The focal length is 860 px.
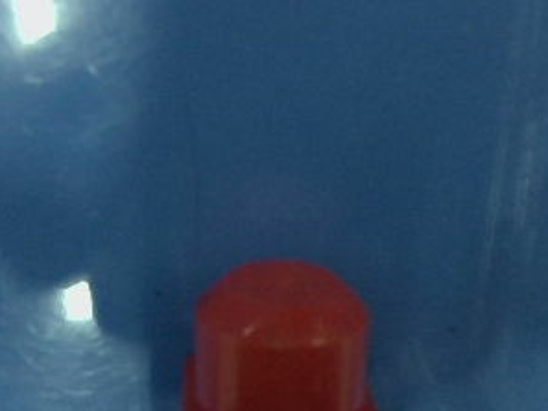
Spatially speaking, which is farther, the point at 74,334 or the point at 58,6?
the point at 74,334

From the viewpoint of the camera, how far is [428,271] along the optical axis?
150 mm

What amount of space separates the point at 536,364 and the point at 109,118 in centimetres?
9.0

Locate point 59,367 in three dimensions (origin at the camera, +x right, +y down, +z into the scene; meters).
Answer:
(-0.038, 0.029, 0.151)

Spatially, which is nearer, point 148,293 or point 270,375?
point 270,375

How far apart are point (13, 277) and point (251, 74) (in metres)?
0.053

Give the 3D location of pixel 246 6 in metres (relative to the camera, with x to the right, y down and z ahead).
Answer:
(-0.004, -0.030, 0.126)

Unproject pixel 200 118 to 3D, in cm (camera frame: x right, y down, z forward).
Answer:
(-1.2, -1.4, 13.3)

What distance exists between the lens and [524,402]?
0.165 meters

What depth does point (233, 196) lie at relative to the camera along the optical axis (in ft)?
0.458

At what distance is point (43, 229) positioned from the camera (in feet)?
0.453

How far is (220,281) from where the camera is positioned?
0.442 feet

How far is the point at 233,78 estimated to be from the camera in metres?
0.131

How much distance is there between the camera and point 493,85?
136 mm

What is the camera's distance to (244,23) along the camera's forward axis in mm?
127

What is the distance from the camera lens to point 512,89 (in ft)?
0.449

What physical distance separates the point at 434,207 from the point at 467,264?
0.013m

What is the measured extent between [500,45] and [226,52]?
1.66 inches

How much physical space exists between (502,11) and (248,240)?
0.176 feet

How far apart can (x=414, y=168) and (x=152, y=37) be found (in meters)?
0.047

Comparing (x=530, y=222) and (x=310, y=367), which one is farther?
(x=530, y=222)
